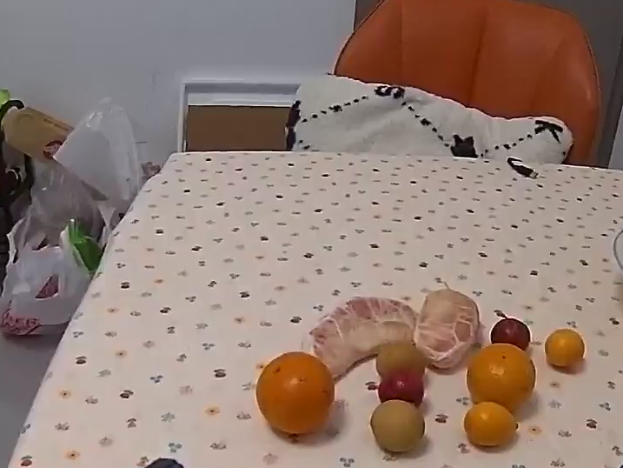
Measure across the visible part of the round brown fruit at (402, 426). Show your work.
Actual span ≈ 2.7 cm
Edges: (370, 426), (423, 426)
Apparent span = 423 - 370 = 53 px
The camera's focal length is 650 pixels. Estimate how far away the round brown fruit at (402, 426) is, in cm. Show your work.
Depth = focal length × actual span / apparent span = 650 × 2.7 / 53 = 33.1 cm
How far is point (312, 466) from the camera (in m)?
0.315
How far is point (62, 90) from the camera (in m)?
1.669
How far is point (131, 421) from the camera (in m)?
0.324
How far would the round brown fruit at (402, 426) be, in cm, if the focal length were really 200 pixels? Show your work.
Depth = focal length × actual span / apparent span = 200 × 2.7 / 53 = 10.2 cm
